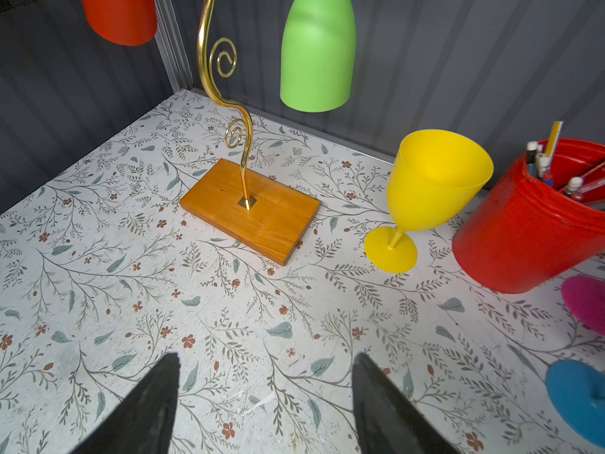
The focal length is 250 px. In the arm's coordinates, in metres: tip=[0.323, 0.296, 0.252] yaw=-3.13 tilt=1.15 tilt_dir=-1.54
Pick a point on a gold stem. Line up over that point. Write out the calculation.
Gold stem: pixel (204, 63)
Spot straight below the gripper: (276, 416)
Offset right in the image ≈ -0.055 m
Offset up in the image ≈ 0.253 m
Image right, in the arm's axes = (cos(yaw), sin(yaw)) = (cos(-3.13), sin(-3.13)) = (-1.000, -0.012)
Image up, in the arm's axes = (-sin(yaw), cos(yaw)) = (0.012, -1.000)
Move = offset right × image right + offset up × image up = -0.055 × (-1.000, -0.012) + 0.253 × (0.012, -1.000) = (0.058, -0.252) m
Goal = tip + move = (0.323, 0.296) + (0.058, -0.252) = (0.381, 0.044) m
Length of the move = √(0.058² + (-0.252)²) = 0.259 m
Lined up to begin with (within 0.02 m)? 0.259 ≥ 0.02, so no
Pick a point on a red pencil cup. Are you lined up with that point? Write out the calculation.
Red pencil cup: pixel (529, 233)
Spot straight below the gripper: (276, 416)
Offset right in the image ≈ 0.275 m
Offset up in the image ≈ 0.134 m
Image right, in the arm's axes = (cos(yaw), sin(yaw)) = (cos(-3.13), sin(-3.13)) = (-1.000, -0.012)
Image up, in the arm's axes = (-sin(yaw), cos(yaw)) = (0.012, -1.000)
Move = offset right × image right + offset up × image up = 0.275 × (-1.000, -0.012) + 0.134 × (0.012, -1.000) = (-0.273, -0.137) m
Goal = tip + move = (0.323, 0.296) + (-0.273, -0.137) = (0.050, 0.159) m
Length of the move = √((-0.273)² + (-0.137)²) = 0.305 m
Lined up (within 0.02 m)? 0.305 ≥ 0.02, so no
